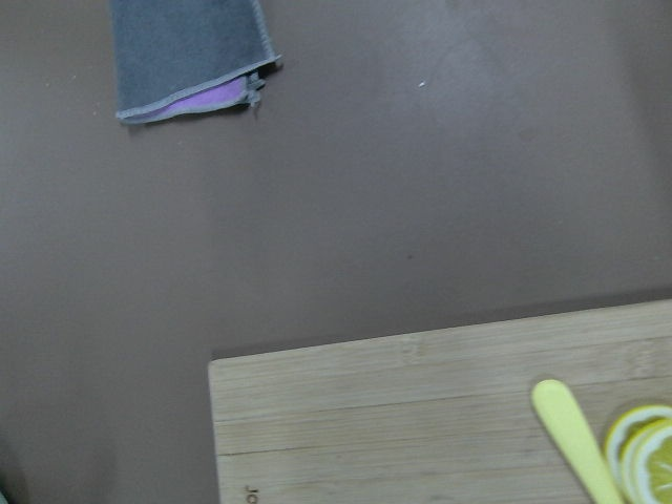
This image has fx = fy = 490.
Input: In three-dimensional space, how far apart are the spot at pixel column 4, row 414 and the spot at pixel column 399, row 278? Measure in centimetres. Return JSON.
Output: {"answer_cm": 34.1}
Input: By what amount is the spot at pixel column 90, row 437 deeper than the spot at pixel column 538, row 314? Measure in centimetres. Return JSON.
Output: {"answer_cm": 6.2}
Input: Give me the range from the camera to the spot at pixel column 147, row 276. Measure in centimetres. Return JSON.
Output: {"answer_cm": 38.0}
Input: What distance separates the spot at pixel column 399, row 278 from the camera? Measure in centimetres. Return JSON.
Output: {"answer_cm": 33.7}
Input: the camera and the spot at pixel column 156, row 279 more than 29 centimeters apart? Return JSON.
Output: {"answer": true}
